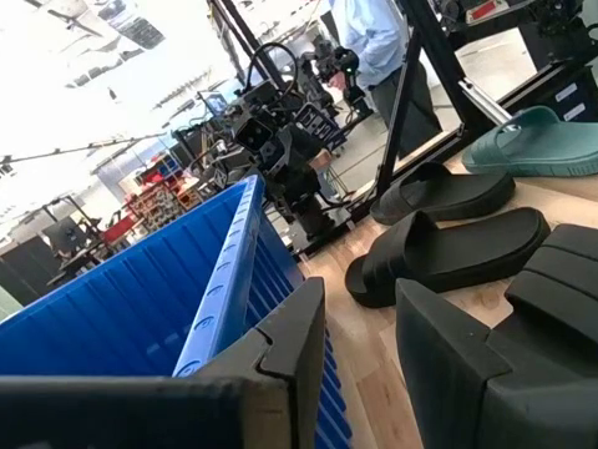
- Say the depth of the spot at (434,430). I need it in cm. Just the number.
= 7.8
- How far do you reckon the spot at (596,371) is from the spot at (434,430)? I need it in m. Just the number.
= 0.247
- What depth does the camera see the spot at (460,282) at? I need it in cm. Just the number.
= 42.6
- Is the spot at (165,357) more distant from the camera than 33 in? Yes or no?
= No.
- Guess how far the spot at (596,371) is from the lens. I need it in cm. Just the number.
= 24.9
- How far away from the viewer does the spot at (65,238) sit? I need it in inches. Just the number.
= 225.7
